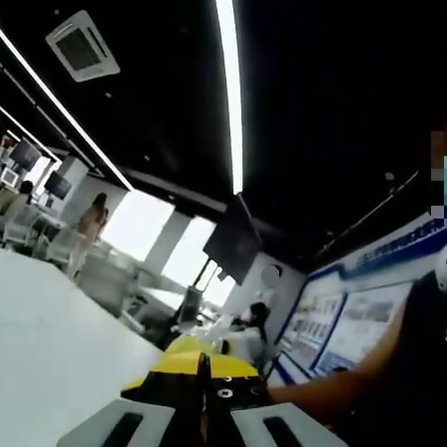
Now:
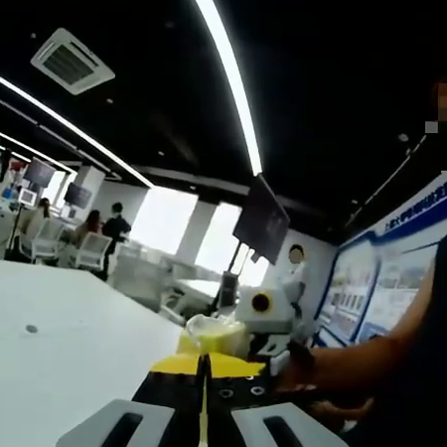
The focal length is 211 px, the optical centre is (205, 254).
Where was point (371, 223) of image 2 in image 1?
[343, 254]
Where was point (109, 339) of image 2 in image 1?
[66, 338]
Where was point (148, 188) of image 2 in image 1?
[127, 190]
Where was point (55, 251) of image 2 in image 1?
[26, 239]
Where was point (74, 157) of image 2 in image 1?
[62, 145]
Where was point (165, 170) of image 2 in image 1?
[147, 175]
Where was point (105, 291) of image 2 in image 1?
[70, 289]
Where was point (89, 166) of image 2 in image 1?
[75, 157]
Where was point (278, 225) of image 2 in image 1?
[249, 247]
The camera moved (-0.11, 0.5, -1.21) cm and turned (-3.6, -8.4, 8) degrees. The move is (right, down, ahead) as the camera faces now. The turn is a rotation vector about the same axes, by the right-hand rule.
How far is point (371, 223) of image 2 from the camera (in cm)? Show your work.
Match in image 1: (343, 254)
Lens distortion: too large to triangulate
Depth by eye: about 265.7 cm
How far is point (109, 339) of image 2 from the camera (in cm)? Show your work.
Match in image 1: (66, 338)
Lens distortion: too large to triangulate
Depth by eye: about 61.5 cm
